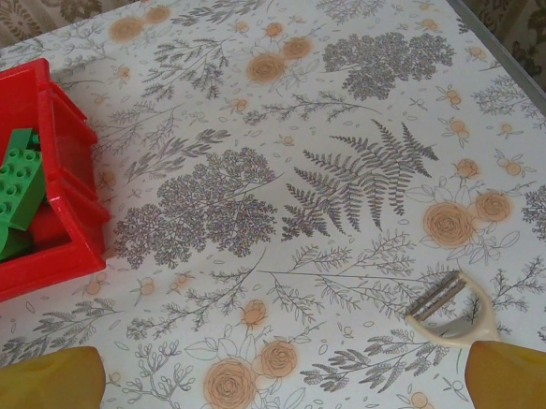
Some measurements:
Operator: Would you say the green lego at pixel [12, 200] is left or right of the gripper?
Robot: left
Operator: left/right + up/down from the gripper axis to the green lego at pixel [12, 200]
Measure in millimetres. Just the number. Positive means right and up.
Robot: [-211, -32]
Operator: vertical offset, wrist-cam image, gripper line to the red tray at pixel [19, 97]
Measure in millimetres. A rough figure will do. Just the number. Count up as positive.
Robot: 38
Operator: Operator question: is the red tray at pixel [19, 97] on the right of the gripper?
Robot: no
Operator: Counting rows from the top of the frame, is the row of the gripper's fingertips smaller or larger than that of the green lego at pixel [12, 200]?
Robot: larger
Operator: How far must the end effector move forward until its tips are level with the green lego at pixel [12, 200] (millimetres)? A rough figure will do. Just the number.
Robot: 198
